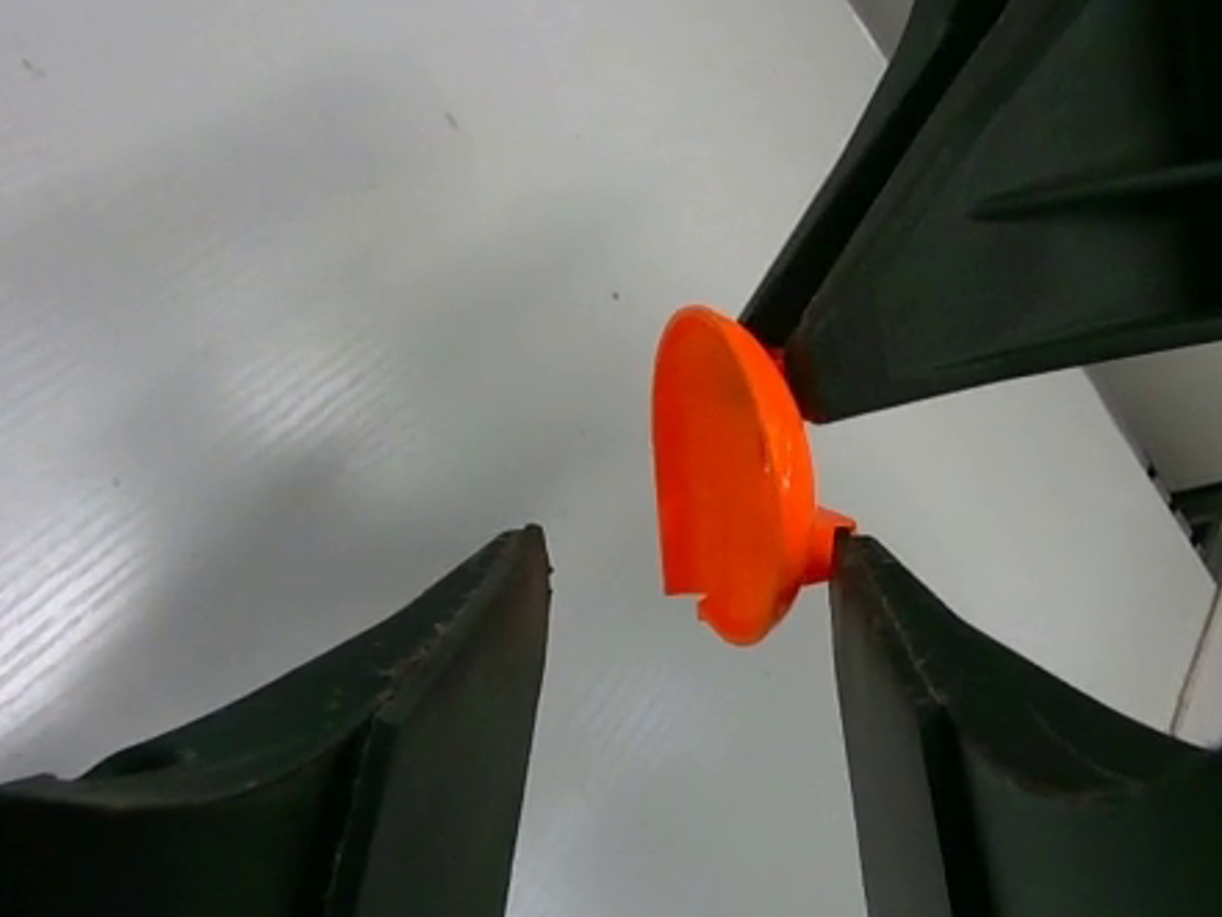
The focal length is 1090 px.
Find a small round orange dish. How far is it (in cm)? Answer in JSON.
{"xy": [744, 530], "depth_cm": 14.4}
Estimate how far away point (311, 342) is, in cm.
34.7
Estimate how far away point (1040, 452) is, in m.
0.599
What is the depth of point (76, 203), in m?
0.311
